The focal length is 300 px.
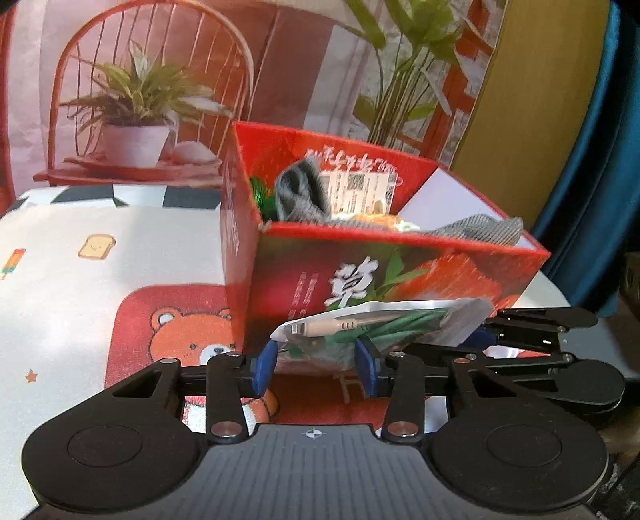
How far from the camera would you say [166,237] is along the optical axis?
0.31 metres

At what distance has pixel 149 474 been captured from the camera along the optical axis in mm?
41

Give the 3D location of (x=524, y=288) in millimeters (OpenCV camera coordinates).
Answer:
(235, 20, 275)

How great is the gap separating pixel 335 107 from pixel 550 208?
1.958 ft

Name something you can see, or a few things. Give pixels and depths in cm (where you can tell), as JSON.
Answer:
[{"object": "red strawberry box", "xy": [400, 275], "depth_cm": 18.9}, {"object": "white tablecloth", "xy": [100, 260], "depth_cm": 25.6}, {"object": "blue curtain", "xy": [600, 159]}, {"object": "clear plastic bag", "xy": [383, 324]}]

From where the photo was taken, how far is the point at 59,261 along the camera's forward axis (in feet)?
0.77

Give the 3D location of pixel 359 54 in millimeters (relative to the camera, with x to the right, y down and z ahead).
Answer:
(85, -413, 461)

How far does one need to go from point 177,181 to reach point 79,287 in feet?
1.23

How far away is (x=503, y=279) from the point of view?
0.791 feet

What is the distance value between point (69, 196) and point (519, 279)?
0.60 metres

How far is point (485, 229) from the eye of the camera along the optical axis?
0.895 ft

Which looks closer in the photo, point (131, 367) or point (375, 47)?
point (131, 367)

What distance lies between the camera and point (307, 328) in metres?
0.14

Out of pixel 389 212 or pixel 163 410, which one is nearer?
pixel 163 410

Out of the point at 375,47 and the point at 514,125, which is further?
the point at 514,125

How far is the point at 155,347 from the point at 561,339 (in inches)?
11.81

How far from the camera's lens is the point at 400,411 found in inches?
2.70

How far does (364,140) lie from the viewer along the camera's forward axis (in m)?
0.59
